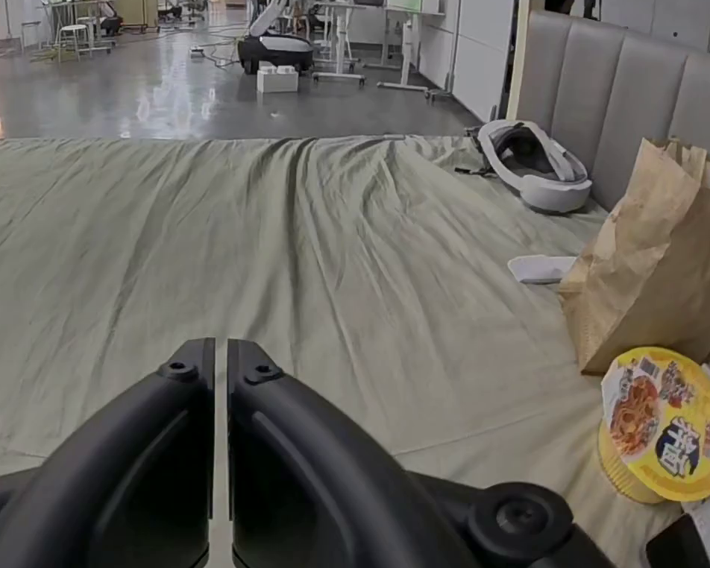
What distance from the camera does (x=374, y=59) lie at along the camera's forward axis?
4340 millimetres

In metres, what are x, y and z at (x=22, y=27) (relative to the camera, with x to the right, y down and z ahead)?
(-4.726, -3.605, 3.963)

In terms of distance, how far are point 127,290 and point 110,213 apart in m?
0.20

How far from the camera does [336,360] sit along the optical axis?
0.45 meters

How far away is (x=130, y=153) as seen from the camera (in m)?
0.76

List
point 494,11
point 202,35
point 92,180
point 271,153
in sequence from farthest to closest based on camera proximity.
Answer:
point 202,35, point 494,11, point 271,153, point 92,180

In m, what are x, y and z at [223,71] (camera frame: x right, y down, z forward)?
(-1.217, -2.043, 3.601)

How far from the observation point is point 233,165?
77.5cm

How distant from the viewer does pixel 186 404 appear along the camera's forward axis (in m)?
0.08

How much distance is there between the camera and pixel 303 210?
669 mm

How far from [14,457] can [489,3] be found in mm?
3078

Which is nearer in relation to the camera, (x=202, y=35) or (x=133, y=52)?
(x=133, y=52)

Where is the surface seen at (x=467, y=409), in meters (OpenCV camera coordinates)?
(0.116, 0.127, 0.421)

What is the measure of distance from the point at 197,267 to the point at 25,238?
27.1cm

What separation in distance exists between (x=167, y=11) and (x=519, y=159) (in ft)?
21.11

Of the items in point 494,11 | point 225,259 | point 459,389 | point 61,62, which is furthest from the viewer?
point 61,62

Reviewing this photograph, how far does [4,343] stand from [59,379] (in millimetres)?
87

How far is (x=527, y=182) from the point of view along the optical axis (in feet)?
2.48

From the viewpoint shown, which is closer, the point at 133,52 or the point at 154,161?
the point at 154,161

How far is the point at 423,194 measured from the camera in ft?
2.52

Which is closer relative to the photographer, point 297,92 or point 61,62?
point 297,92

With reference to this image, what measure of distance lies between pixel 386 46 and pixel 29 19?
17.268ft

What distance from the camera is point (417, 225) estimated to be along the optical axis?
0.68m
